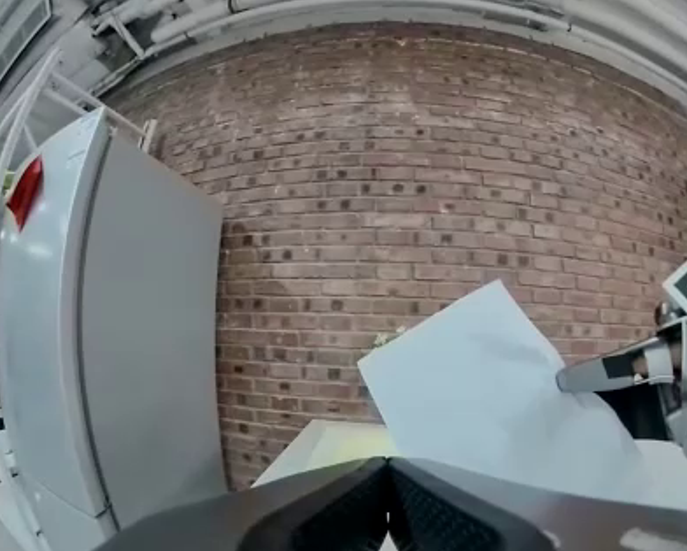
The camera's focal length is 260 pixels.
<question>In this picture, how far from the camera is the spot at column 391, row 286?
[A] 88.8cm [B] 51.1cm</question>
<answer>[A]</answer>
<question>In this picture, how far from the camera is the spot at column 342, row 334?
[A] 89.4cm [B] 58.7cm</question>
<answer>[A]</answer>
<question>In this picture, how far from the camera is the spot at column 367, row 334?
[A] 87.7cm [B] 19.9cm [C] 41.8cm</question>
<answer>[A]</answer>
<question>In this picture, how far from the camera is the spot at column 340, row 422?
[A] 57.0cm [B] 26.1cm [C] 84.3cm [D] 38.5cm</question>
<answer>[C]</answer>
